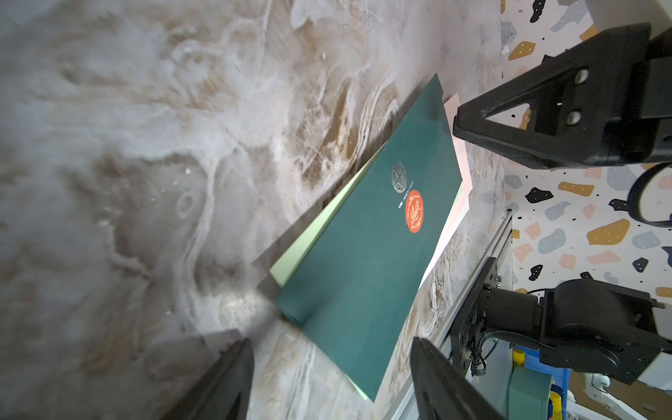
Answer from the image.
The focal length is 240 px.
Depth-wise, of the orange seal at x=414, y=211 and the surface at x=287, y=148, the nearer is the surface at x=287, y=148.
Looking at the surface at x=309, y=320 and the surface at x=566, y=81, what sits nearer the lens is the surface at x=309, y=320.
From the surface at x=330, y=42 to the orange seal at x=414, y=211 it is twelve centimetres.
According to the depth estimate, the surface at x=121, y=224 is seven centimetres from the camera.
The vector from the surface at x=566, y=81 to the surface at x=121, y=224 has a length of twenty-three centimetres.
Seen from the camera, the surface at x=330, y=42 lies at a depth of thirteen centimetres.
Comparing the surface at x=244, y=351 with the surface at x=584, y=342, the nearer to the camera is the surface at x=244, y=351.
